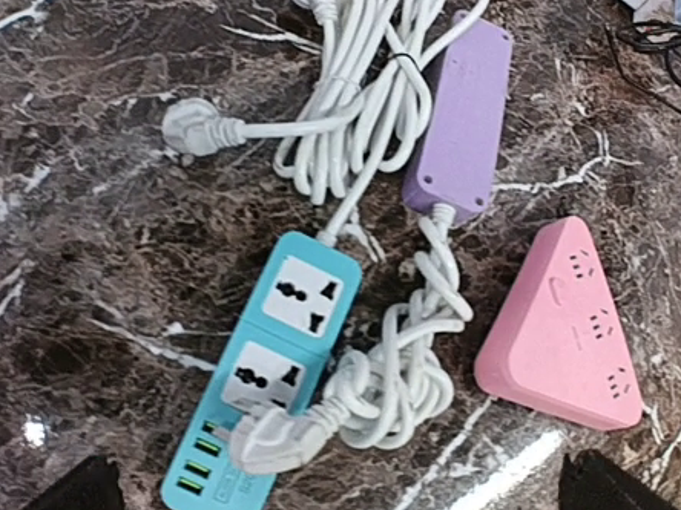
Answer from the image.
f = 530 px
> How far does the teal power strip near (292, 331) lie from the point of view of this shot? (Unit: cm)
It's about 26.5 cm away.
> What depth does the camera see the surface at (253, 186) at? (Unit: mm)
Somewhere near 311 mm.
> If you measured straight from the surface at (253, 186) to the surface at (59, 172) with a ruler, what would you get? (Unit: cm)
Best guess: 12.0 cm.
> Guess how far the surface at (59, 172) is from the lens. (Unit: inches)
I'd estimate 11.0 in.
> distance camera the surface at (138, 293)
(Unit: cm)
Somewhere near 27.8 cm.
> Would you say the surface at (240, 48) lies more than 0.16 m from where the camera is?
yes
